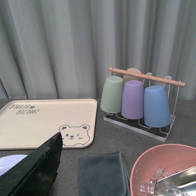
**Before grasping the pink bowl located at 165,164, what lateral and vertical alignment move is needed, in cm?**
11.4 centimeters to the right; 24.4 centimeters down

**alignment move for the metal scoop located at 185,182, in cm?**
13.5 centimeters to the right; 22.9 centimeters down

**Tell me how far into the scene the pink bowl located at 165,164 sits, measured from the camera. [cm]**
37.2 centimeters

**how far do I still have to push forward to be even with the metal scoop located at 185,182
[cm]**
11.7 centimeters

